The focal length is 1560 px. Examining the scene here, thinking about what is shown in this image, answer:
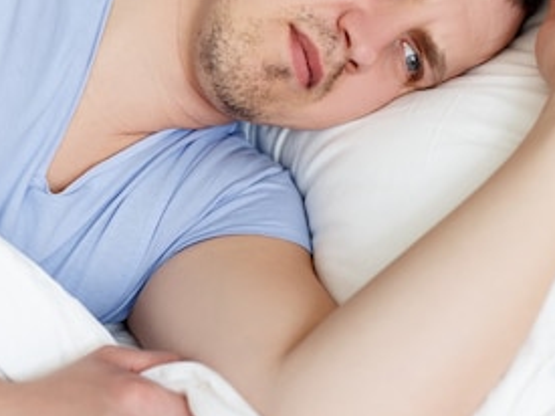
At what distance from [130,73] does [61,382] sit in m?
0.33

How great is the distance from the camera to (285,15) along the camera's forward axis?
4.09ft

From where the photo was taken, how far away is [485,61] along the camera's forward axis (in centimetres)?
134

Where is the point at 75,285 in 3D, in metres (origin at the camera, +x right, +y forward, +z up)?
(-0.17, 1.31, -0.07)

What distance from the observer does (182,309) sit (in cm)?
124

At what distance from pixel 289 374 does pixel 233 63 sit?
284 millimetres

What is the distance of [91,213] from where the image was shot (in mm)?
1316

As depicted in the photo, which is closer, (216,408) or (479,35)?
(216,408)

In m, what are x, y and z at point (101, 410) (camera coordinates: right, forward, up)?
(-0.12, 1.07, -0.14)

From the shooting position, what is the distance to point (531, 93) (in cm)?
126

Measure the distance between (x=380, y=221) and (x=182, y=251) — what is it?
181 mm

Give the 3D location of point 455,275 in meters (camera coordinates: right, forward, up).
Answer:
(0.12, 1.09, -0.05)

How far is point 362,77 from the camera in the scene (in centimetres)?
128

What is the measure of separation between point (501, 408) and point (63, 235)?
1.32 feet

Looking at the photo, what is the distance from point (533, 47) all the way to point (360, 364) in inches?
14.6

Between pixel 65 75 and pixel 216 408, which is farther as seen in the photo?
pixel 65 75

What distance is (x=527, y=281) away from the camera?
110 cm

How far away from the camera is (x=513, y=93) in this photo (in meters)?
1.27

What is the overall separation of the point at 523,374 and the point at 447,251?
11 cm

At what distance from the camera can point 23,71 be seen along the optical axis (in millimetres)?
1286

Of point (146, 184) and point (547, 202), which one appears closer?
point (547, 202)
